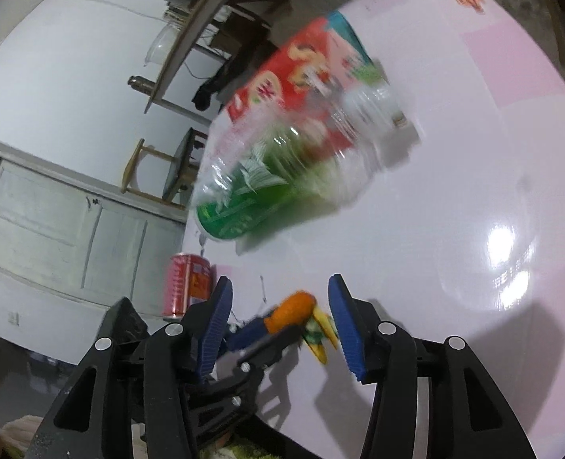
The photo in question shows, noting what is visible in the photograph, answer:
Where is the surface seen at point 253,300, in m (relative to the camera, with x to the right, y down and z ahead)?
(-0.026, 0.066, 0.218)

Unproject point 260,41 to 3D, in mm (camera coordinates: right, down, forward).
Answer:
(-106, -921, 932)

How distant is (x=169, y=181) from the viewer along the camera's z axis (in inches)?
51.16

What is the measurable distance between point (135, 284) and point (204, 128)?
119.8 cm

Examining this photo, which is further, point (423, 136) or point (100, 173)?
point (100, 173)

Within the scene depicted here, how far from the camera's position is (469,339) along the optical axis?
8.0 cm

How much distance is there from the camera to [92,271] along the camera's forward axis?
1310 mm

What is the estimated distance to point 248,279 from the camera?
0.234 metres

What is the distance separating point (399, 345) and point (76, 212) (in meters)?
1.898

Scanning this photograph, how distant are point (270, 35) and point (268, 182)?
109.4cm

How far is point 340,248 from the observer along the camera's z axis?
16.1 centimetres

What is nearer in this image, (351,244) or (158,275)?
(351,244)

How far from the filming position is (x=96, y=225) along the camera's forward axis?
4.442 ft

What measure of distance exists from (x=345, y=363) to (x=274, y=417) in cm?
8.6

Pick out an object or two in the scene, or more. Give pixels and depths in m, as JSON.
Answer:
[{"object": "bottle", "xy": [269, 184], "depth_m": 0.188}, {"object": "peel", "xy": [292, 311], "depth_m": 0.165}]

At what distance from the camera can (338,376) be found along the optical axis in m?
0.129

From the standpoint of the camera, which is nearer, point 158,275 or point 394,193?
point 394,193

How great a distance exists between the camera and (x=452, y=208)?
0.348 ft
